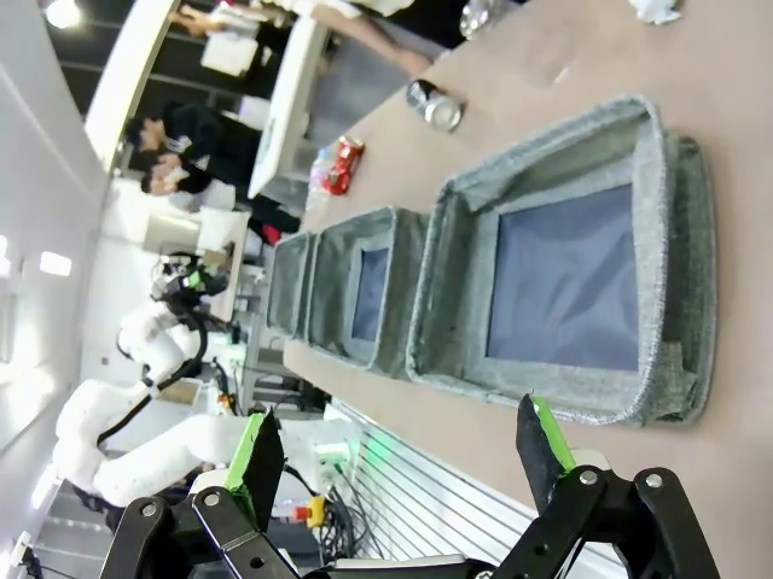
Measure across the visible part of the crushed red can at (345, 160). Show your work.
Physical size ~ 12.6 cm
Endpoints: (332, 193), (354, 139)
Apparent size = sqrt((354 - 332)**2 + (193 - 139)**2) = 58 px
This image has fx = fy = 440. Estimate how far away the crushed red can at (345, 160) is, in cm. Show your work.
Distance from the camera = focal length * physical size / apparent size = 440 * 12.6 / 58 = 95.6 cm
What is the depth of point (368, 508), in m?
0.926
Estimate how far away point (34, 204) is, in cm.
287.6
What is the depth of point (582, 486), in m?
0.092
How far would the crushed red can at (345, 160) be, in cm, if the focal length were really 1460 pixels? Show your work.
Distance from the camera = focal length * physical size / apparent size = 1460 * 12.6 / 58 = 317.2 cm
